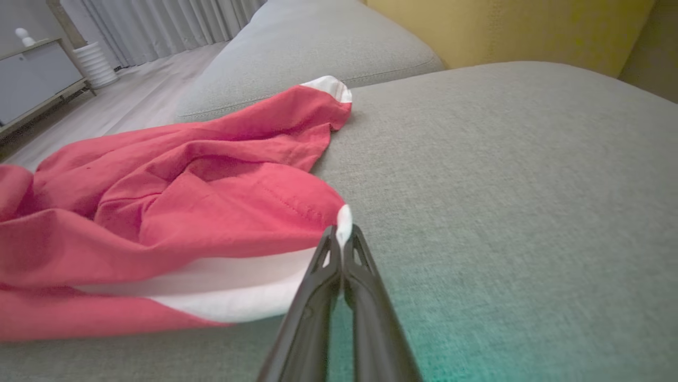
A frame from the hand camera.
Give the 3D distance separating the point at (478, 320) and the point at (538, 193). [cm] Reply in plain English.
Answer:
The point at (478, 320) and the point at (538, 193) sit about 9.0 cm from each other.
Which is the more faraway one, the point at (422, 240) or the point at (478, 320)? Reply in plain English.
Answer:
From the camera's viewpoint, the farther of the point at (422, 240) and the point at (478, 320) is the point at (422, 240).
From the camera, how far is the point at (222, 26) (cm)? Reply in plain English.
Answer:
The camera sees the point at (222, 26) at a depth of 283.3 cm.
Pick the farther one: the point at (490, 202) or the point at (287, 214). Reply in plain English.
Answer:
Between the point at (490, 202) and the point at (287, 214), the more distant from the lens is the point at (490, 202).
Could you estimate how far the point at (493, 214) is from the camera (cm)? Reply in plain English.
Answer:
In this image, the depth of the point at (493, 214) is roughly 14.3 cm.
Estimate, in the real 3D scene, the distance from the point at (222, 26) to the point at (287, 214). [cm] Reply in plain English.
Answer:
The point at (222, 26) and the point at (287, 214) sit about 363.3 cm from each other.
